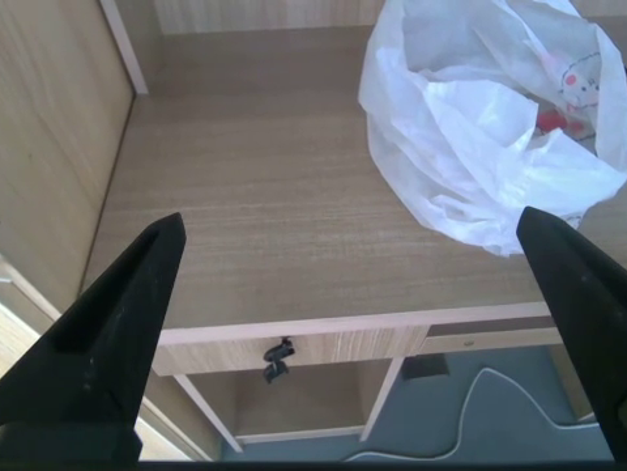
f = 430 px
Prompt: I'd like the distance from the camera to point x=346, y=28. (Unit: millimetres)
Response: 598

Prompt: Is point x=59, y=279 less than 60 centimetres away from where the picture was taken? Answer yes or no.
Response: Yes.

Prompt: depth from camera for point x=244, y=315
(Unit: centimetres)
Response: 34.3

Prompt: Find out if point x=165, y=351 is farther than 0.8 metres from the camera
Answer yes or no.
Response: No.

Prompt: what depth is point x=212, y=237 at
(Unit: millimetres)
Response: 388

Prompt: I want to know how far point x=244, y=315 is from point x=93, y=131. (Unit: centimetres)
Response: 23.0

